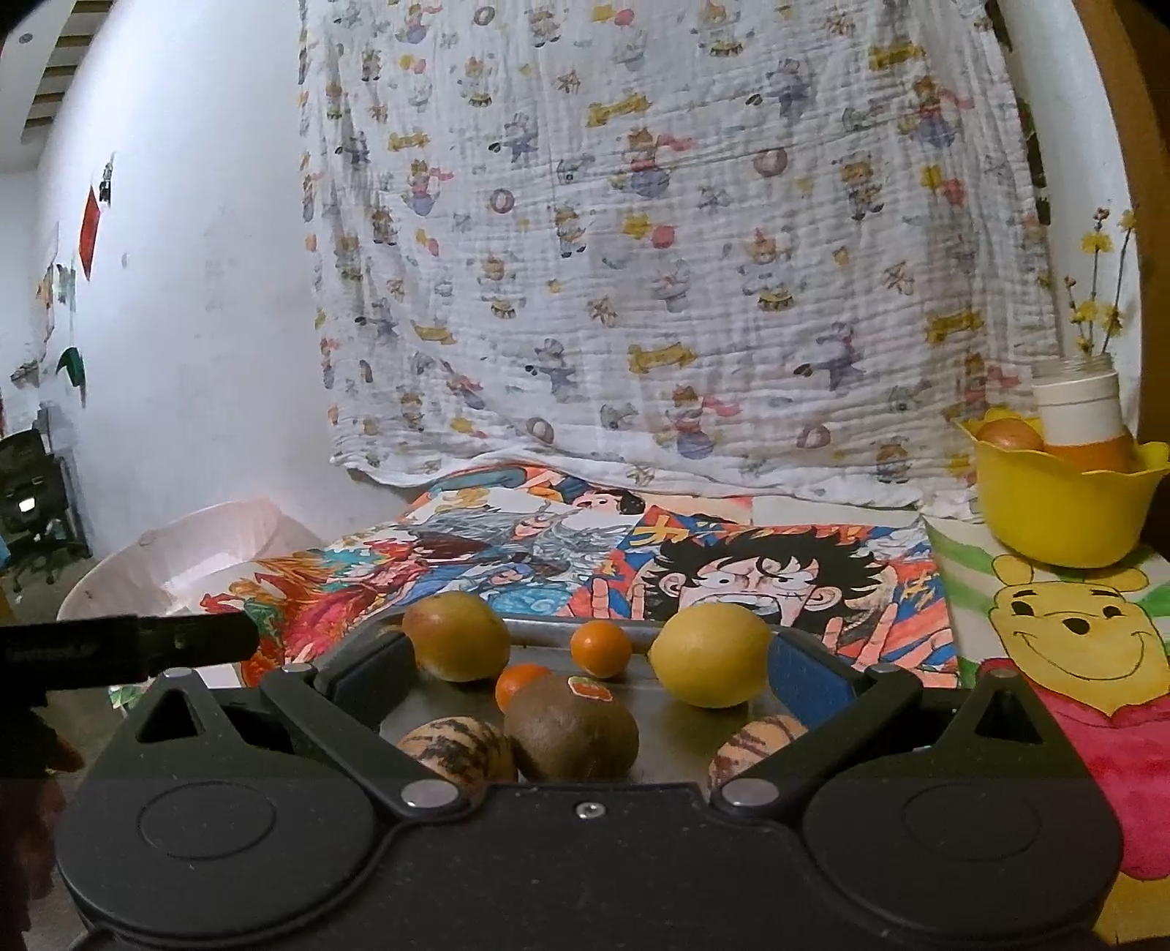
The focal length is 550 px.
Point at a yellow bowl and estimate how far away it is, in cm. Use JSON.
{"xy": [1061, 505], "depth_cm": 29.8}
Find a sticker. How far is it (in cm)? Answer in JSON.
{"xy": [590, 690], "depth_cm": 22.4}
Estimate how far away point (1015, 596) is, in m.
0.312
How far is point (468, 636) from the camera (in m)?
0.299
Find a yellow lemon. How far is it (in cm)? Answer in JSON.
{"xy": [711, 653], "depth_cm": 25.8}
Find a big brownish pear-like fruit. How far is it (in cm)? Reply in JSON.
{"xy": [458, 635], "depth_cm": 29.8}
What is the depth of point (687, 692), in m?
0.261
